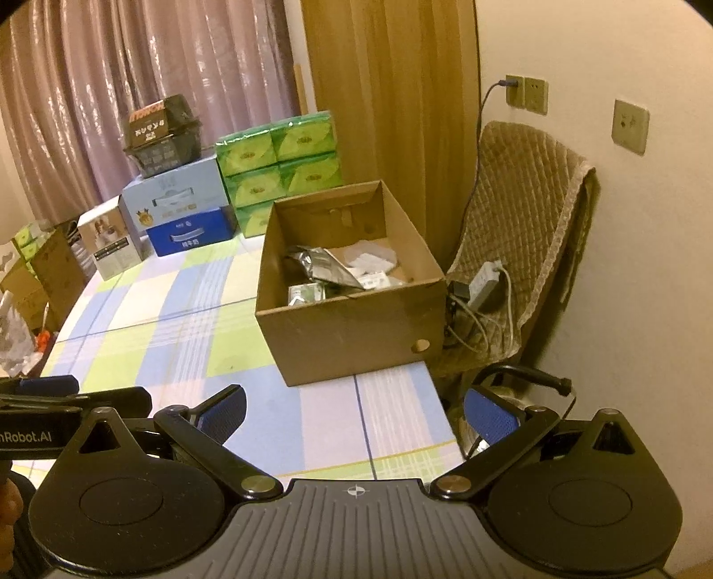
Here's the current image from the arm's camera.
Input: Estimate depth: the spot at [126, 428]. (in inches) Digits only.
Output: 2.6
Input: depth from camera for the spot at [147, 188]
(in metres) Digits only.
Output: 0.644
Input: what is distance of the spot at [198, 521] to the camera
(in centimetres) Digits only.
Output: 4.3
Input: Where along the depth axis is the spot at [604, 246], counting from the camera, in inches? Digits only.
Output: 22.0
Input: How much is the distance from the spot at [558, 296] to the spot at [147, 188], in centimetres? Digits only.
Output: 105.7
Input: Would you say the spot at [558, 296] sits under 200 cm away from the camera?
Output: yep
